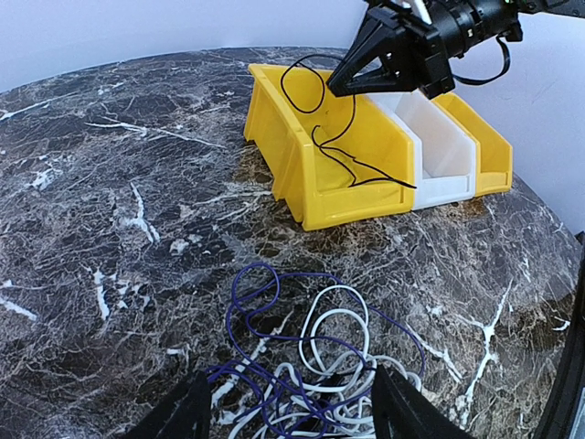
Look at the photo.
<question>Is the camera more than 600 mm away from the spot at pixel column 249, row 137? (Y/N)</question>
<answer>N</answer>
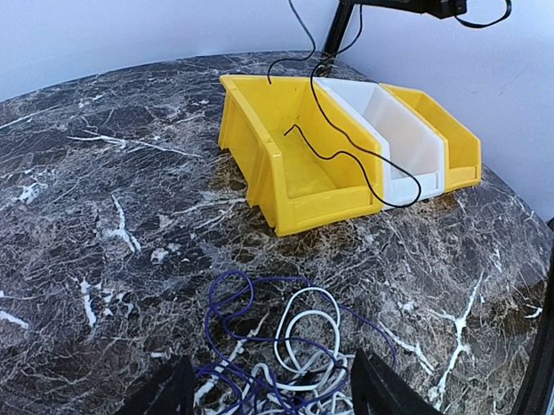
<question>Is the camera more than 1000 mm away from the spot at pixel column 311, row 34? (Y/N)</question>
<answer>N</answer>
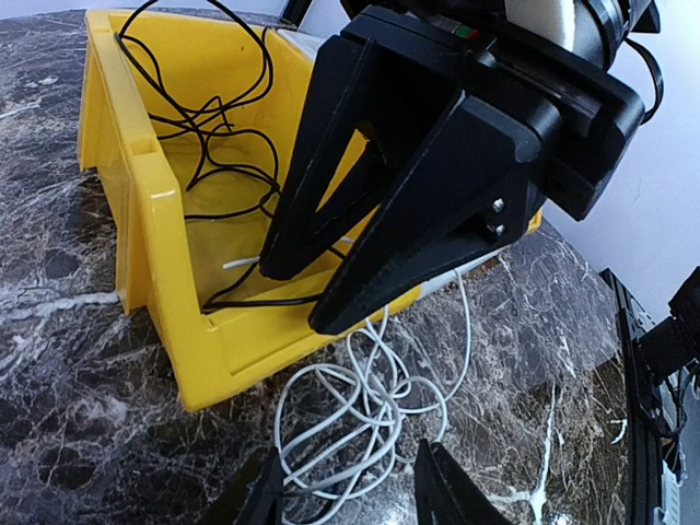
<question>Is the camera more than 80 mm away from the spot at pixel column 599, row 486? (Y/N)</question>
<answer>Y</answer>
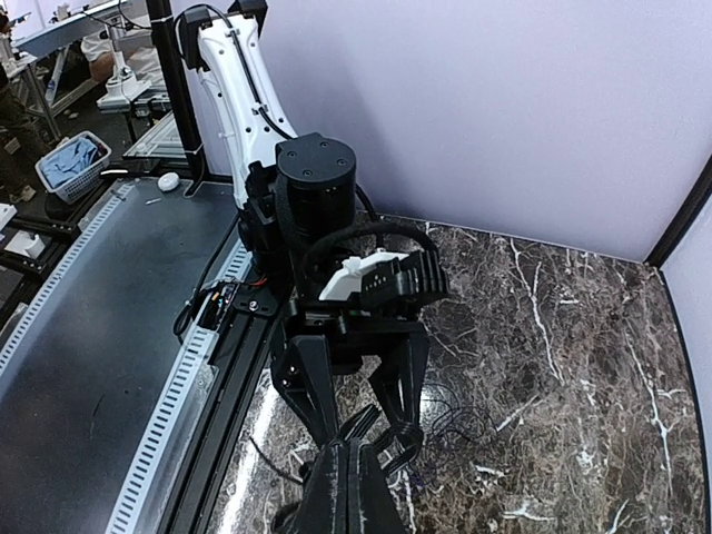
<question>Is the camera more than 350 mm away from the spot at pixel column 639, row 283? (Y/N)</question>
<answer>Y</answer>
